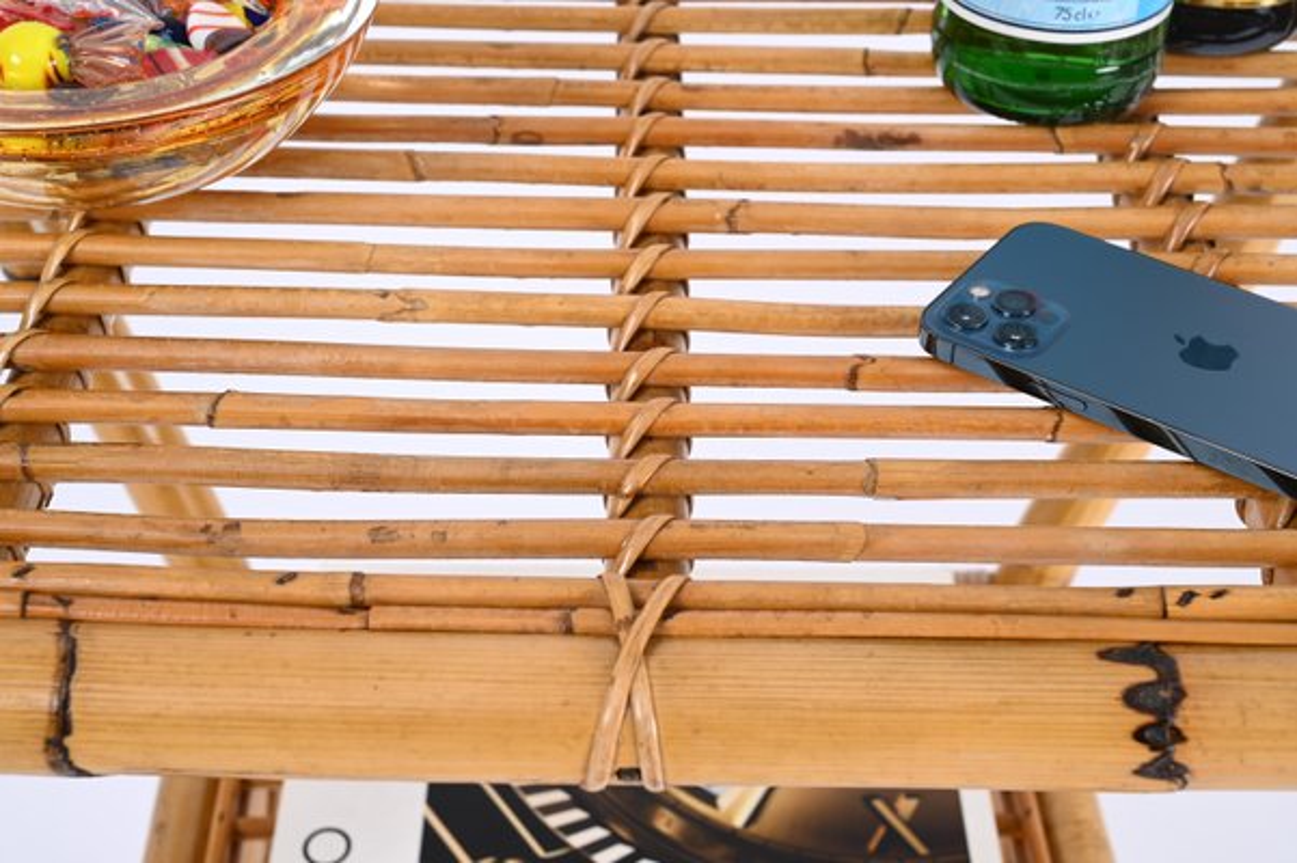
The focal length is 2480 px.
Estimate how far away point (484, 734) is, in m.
0.620
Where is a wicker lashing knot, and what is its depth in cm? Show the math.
Pixel: (631, 669)
Opposite edges: (622, 779), (646, 518)
Apparent span = √((646 - 622)² + (779 - 518)²) = 262 px
True span ≈ 6.6 cm
Depth = focal length · true span / apparent span = 2480 · 6.6 / 262 = 62.5 cm
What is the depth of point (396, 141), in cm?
80.2
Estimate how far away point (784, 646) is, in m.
0.634
